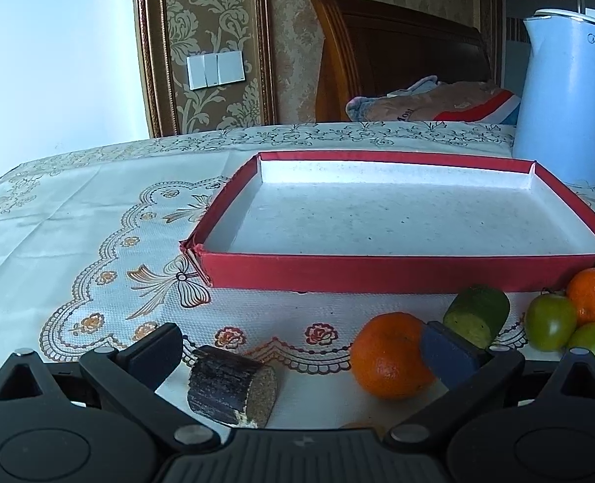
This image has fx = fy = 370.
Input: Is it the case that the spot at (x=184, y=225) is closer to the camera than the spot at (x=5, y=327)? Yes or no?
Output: no
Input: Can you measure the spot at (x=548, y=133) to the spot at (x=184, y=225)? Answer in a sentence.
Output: The 3D distance between the spot at (x=548, y=133) and the spot at (x=184, y=225) comes to 45.2 centimeters.
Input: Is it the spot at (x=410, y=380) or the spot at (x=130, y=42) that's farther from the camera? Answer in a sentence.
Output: Looking at the spot at (x=410, y=380) and the spot at (x=130, y=42), the one further back is the spot at (x=130, y=42).
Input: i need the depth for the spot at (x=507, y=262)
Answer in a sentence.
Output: Looking through the camera, the spot at (x=507, y=262) is about 20.4 centimeters away.
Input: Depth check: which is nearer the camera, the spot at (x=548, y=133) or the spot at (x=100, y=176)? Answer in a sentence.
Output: Comparing how far the spot at (x=548, y=133) and the spot at (x=100, y=176) are from the camera, the nearer is the spot at (x=548, y=133).
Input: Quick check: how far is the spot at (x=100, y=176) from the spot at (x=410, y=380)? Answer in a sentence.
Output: Measured point to point, the spot at (x=100, y=176) and the spot at (x=410, y=380) are 48.0 centimeters apart.
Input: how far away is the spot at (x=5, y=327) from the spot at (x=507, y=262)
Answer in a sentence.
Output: The actual distance between the spot at (x=507, y=262) and the spot at (x=5, y=327) is close to 35.3 centimeters.
